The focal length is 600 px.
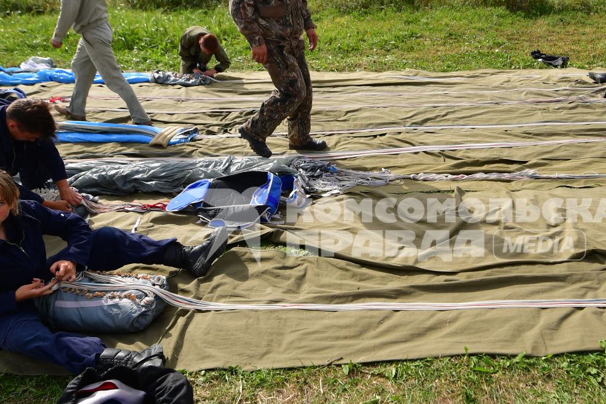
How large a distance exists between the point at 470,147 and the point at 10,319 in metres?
4.07

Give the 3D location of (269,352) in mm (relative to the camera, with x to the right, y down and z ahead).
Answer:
(-172, 826, 3348)

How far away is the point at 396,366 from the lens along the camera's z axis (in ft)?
10.3

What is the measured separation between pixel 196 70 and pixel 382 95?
9.50 feet

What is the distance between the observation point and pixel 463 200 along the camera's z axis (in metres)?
4.71

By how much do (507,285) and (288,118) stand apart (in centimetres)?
308

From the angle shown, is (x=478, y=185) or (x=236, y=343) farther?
(x=478, y=185)

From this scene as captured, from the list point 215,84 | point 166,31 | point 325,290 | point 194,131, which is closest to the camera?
point 325,290

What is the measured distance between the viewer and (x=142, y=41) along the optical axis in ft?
39.3

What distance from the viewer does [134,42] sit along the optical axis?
470 inches

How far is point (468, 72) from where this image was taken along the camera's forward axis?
8.58 m

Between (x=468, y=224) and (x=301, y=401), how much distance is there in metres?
2.01

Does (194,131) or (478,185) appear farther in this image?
(194,131)

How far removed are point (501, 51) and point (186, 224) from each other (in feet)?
24.7

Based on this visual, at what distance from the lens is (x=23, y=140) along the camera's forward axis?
14.2 feet

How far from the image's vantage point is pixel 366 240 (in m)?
4.27

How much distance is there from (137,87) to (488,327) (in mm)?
6754

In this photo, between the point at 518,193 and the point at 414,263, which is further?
the point at 518,193

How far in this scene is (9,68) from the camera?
10119 millimetres

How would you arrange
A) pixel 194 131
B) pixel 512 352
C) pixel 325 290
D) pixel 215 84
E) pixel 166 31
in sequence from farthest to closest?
pixel 166 31
pixel 215 84
pixel 194 131
pixel 325 290
pixel 512 352

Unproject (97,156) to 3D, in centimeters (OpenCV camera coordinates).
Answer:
(-190, -42, 620)

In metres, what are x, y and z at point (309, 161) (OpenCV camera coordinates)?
(0.08, -0.36, 5.53)

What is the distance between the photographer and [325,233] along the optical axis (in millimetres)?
4341
